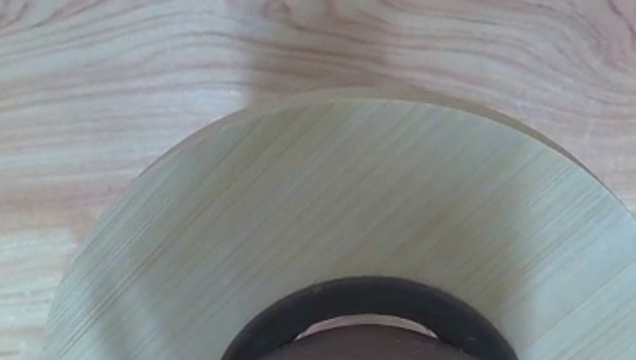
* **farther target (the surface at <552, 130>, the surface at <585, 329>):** the surface at <552, 130>
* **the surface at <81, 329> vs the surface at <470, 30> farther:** the surface at <470, 30>
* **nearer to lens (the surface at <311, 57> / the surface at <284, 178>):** the surface at <284, 178>
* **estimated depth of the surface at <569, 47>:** 0.258 meters
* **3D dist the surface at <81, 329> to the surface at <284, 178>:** 0.047 meters
